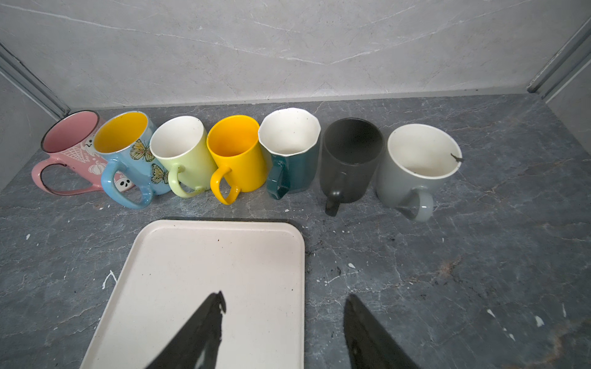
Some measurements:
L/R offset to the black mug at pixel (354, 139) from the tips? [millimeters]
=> 114 millimeters right
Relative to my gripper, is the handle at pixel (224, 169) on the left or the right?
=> left
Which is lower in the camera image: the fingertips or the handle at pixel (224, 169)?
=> the fingertips
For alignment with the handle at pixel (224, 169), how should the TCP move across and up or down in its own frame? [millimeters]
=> 78 millimeters left; 26 millimeters down
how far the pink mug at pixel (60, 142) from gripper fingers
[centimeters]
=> 45.0 centimeters
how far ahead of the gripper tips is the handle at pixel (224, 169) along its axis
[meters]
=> 0.209 meters
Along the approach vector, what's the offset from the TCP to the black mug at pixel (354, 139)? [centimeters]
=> 25.1 centimeters
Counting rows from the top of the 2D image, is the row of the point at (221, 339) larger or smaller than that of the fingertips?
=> larger
